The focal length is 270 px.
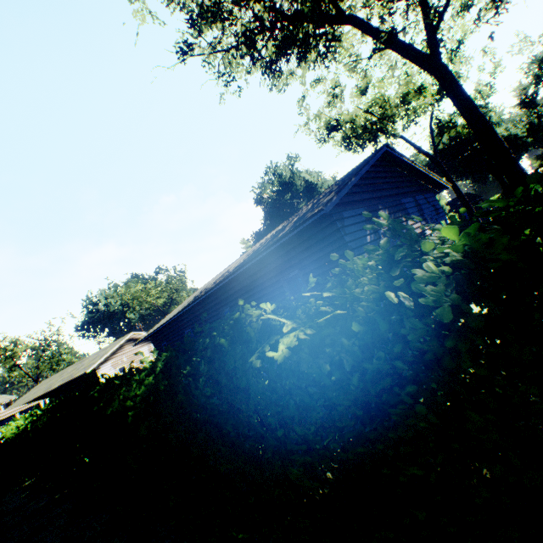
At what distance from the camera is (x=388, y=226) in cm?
193

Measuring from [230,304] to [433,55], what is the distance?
13.5 m

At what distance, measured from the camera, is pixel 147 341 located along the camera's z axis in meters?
34.8

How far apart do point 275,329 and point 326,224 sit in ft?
19.4

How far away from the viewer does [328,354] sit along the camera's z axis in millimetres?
1943

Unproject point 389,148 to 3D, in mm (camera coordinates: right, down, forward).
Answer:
(4928, -5105, 11305)

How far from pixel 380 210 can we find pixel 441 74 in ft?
21.1

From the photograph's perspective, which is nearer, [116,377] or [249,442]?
[249,442]

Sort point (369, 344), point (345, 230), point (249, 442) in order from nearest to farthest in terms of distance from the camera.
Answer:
1. point (369, 344)
2. point (249, 442)
3. point (345, 230)

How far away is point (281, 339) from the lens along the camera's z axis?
2102 mm

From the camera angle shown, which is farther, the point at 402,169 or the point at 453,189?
the point at 453,189

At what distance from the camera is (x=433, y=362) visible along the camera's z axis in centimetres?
170

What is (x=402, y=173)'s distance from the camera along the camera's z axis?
12.9 metres

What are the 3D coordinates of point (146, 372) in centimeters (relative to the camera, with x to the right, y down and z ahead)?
(-187, 151, 405)

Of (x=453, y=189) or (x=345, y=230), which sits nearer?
(x=345, y=230)

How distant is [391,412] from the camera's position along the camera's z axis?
1921 millimetres

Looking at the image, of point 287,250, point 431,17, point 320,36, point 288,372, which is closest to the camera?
point 288,372

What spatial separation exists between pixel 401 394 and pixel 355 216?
756 cm

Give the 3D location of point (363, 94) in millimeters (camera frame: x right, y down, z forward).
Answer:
(8259, -15872, 24359)

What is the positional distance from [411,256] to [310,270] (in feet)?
23.6

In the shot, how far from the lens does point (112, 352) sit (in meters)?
30.4

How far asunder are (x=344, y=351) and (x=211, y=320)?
1319cm

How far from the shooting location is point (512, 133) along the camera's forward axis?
48.1m
